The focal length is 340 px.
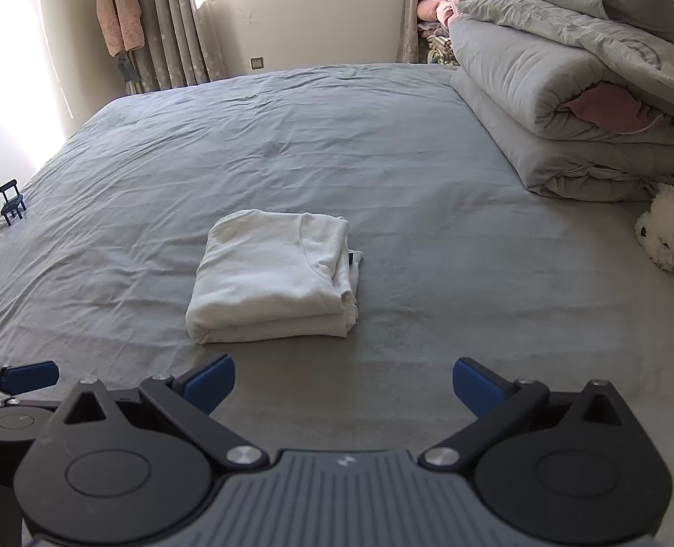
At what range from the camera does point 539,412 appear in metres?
0.07

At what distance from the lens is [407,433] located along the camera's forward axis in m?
0.27

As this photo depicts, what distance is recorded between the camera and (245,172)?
583 mm

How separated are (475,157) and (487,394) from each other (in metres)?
0.57

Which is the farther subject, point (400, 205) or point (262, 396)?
point (400, 205)

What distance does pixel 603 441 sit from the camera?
0.156 feet

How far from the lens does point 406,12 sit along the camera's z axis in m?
1.57

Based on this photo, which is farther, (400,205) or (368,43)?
(368,43)

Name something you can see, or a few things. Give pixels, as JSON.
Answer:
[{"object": "white plush toy", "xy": [672, 239]}]

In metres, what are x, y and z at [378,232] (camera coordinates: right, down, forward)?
(0.055, -0.054, 0.441)

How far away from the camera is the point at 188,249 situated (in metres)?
0.45

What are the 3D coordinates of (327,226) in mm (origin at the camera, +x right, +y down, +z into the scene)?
(-11, -55, 389)

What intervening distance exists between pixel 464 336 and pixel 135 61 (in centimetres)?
265.5

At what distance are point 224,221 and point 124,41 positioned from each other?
216.4 centimetres

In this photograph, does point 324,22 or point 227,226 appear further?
point 324,22

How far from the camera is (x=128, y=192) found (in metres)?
0.60

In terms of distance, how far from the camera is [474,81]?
0.66 metres

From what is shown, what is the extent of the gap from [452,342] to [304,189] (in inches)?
13.06
